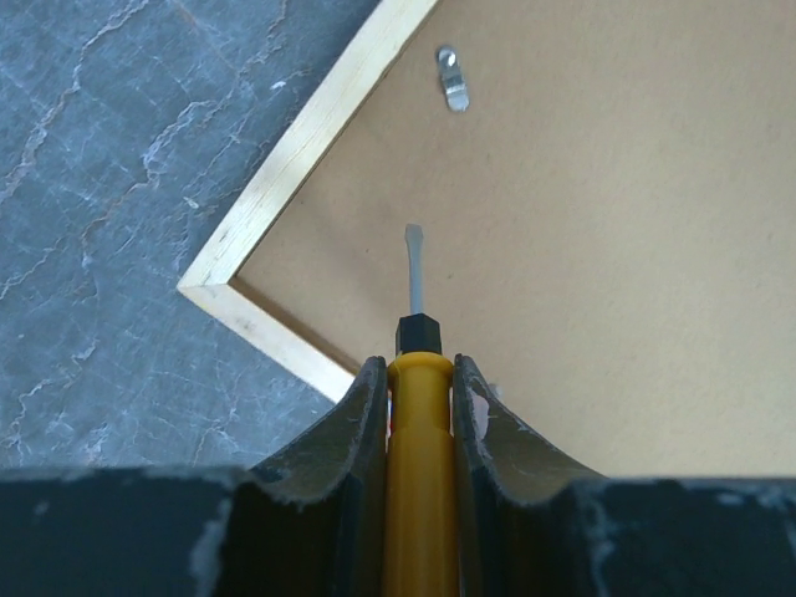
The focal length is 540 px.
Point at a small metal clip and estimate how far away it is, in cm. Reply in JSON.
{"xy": [454, 87], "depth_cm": 20.0}
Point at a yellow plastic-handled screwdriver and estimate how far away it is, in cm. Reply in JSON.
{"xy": [422, 496], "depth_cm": 9.9}
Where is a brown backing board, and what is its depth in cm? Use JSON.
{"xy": [674, 199], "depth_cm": 21.4}
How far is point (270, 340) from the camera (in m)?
0.22
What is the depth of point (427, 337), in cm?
14.2
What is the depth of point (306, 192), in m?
0.21
